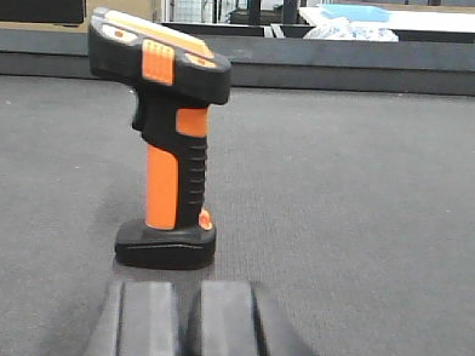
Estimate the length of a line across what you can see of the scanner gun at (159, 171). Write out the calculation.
Real size ≈ 17.7 cm
Opposite edges: (159, 24), (159, 269)
Size in the image = 269 - 24 = 245 px
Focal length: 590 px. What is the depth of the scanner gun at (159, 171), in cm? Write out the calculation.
Depth = focal length × real size / size in the image = 590 × 17.7 / 245 = 42.6 cm
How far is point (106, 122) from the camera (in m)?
0.79
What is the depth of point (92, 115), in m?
0.82
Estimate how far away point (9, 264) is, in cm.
44.5
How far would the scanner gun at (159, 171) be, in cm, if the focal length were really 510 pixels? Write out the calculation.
Depth = focal length × real size / size in the image = 510 × 17.7 / 245 = 36.8 cm
